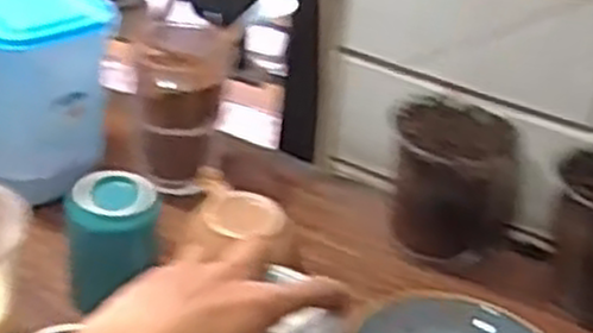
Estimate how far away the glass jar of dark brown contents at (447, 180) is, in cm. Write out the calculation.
Endpoints: (450, 97), (450, 267)
True span ≈ 12.3 cm
Apparent span = 267 − 97 = 170 px
Focal length ≈ 910 px
Depth = focal length × true span / apparent span = 910 × 12.3 / 170 = 65.8 cm
